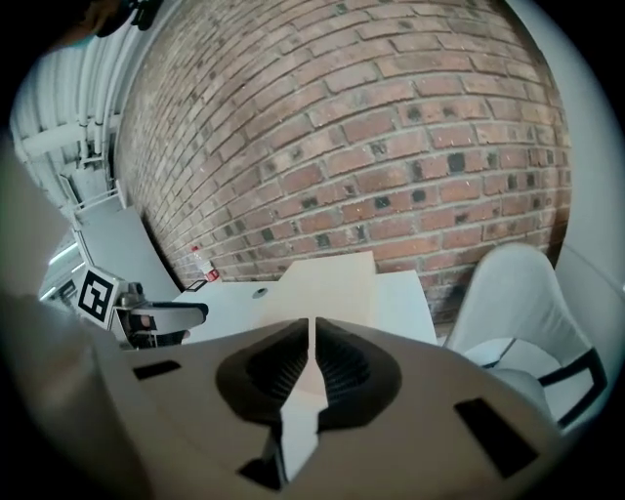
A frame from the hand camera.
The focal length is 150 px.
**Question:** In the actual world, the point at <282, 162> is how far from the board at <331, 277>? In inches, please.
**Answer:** roughly 12.2 in

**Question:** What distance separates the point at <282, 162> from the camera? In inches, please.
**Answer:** roughly 13.5 in

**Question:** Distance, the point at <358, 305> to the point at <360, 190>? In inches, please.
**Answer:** roughly 9.6 in

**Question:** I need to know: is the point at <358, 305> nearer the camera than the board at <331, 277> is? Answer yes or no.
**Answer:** yes

